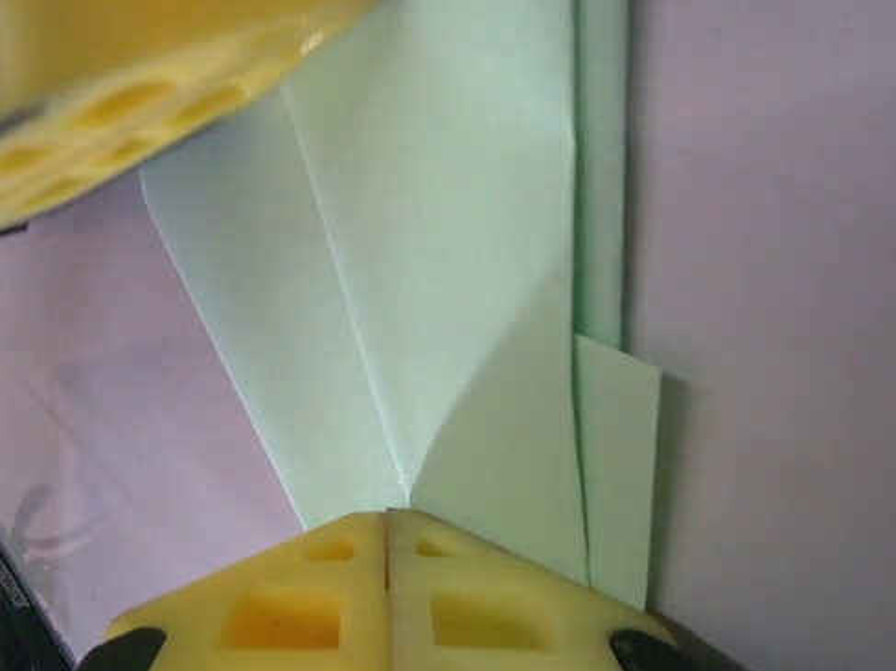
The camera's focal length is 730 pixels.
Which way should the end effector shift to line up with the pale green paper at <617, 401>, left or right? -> right
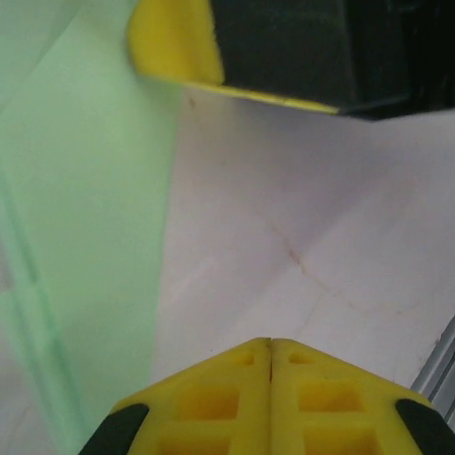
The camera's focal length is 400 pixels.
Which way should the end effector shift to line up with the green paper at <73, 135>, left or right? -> left
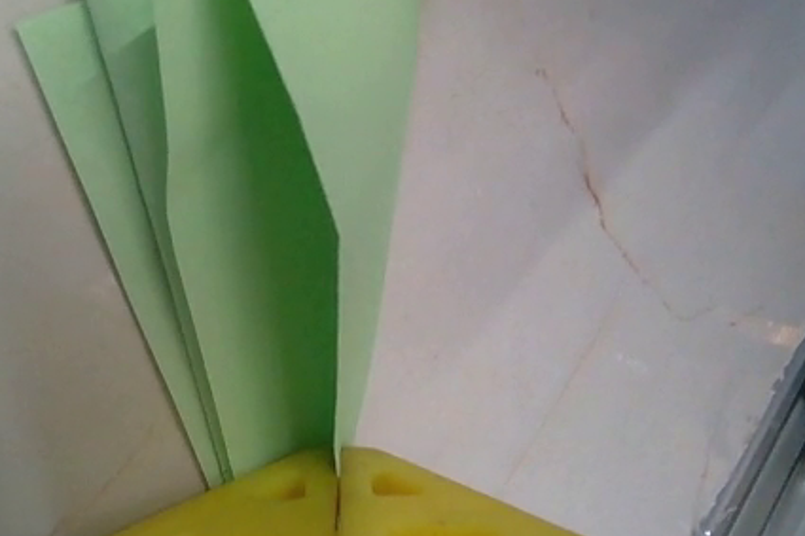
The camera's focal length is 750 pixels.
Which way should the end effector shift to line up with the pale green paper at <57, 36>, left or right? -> left
